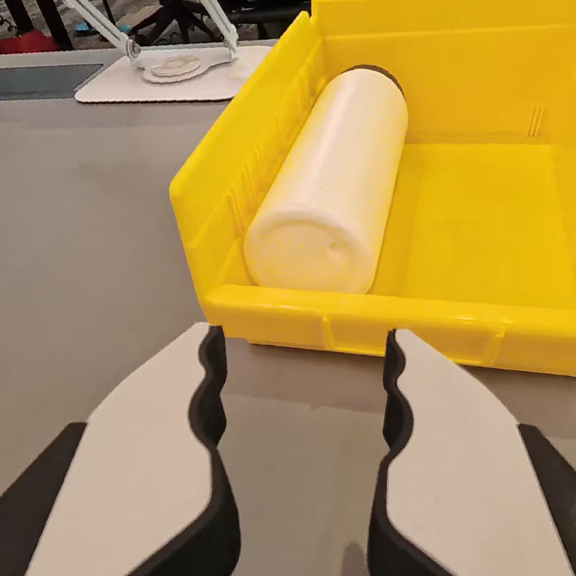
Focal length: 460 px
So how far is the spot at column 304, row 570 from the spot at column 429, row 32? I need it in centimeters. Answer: approx. 39.1 cm
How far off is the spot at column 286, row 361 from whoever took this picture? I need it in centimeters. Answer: approx. 25.8 cm
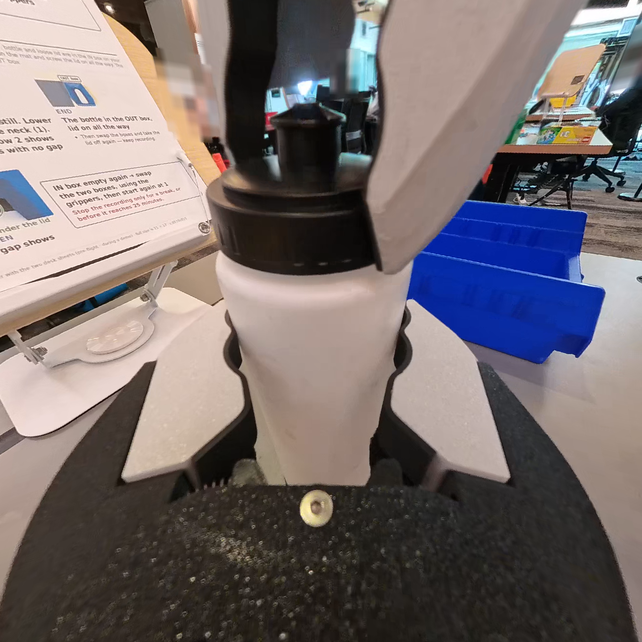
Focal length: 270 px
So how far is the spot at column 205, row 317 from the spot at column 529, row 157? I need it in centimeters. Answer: approx. 174.9 cm
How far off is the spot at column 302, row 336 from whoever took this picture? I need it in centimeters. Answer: approx. 8.3 cm
